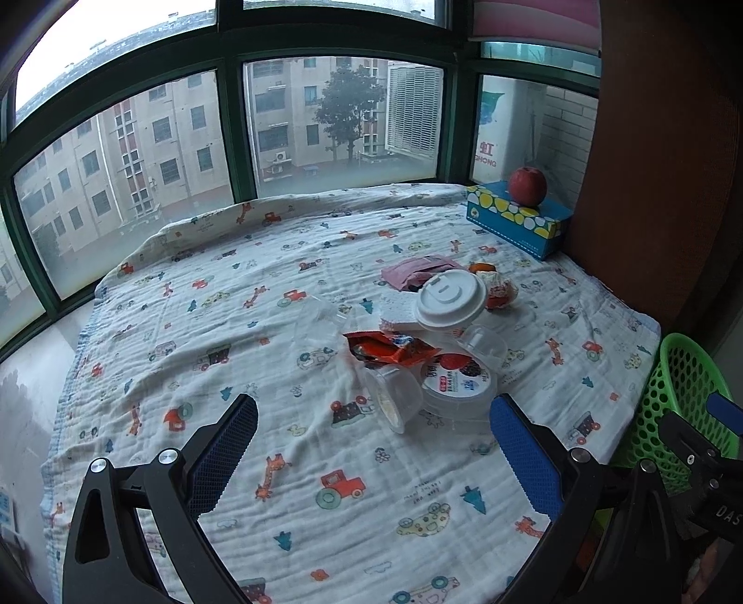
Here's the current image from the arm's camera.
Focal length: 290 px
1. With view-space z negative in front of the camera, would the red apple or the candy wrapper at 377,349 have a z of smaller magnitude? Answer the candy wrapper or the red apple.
the candy wrapper
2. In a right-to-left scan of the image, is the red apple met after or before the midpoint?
before
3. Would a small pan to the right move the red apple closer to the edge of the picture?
no
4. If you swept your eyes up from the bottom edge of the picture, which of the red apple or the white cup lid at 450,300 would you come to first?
the white cup lid
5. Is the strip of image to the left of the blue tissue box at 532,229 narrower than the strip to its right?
no
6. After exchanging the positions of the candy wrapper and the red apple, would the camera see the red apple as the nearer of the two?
yes
